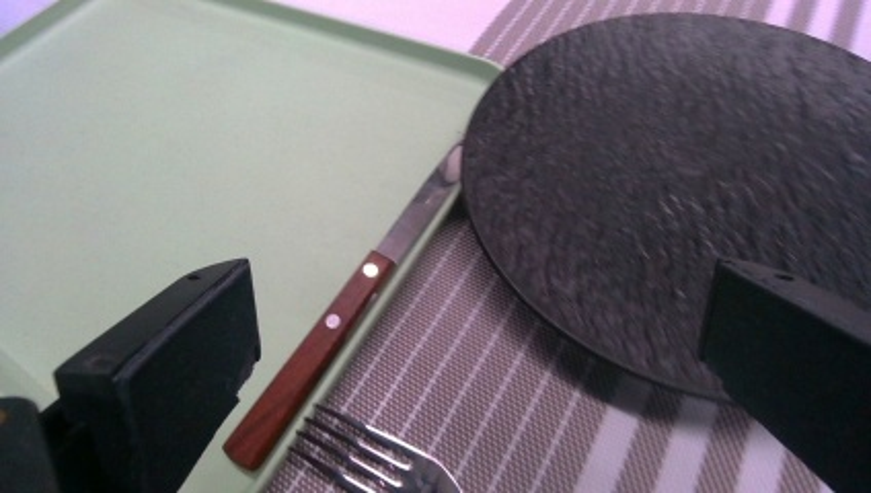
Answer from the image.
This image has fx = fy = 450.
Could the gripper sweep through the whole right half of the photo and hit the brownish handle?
No

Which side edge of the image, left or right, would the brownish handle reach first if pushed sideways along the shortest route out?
Left

